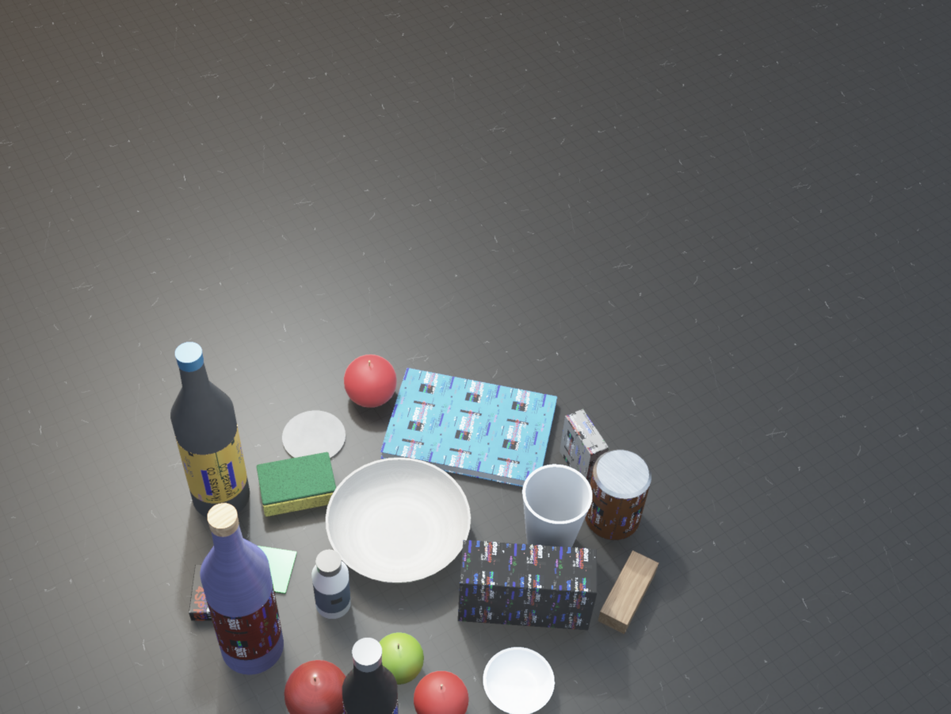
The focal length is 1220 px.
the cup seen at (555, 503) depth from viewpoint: 1.59 m.
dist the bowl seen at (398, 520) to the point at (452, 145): 0.74 m.
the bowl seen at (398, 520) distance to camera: 1.61 m.
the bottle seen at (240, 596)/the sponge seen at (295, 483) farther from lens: The sponge.
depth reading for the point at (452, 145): 2.08 m.
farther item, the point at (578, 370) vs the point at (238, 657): The point at (578, 370).
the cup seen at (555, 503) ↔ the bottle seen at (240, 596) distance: 0.45 m.
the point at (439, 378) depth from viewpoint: 1.74 m.
